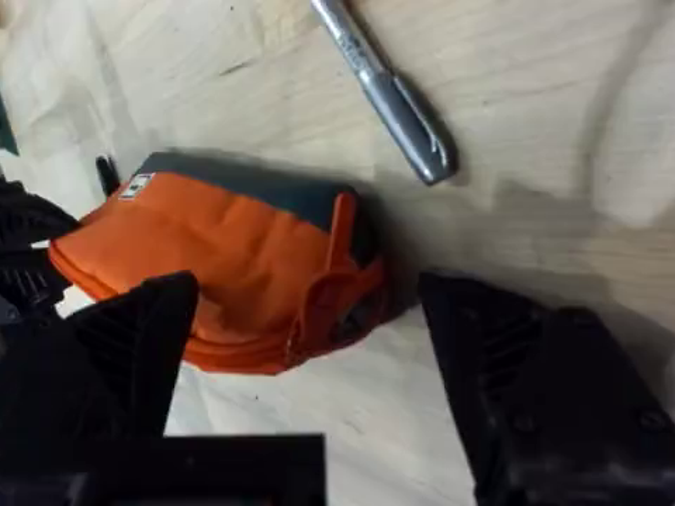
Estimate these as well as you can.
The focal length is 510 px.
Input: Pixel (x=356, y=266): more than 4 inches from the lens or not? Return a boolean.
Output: true
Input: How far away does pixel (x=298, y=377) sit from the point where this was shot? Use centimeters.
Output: 33.2 centimeters
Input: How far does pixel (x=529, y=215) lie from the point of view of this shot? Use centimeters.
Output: 17.5 centimeters
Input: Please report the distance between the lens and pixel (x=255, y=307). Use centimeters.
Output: 19.9 centimeters
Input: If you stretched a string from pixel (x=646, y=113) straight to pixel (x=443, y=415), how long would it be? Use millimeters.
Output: 155 millimeters
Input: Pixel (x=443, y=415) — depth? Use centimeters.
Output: 24.3 centimeters
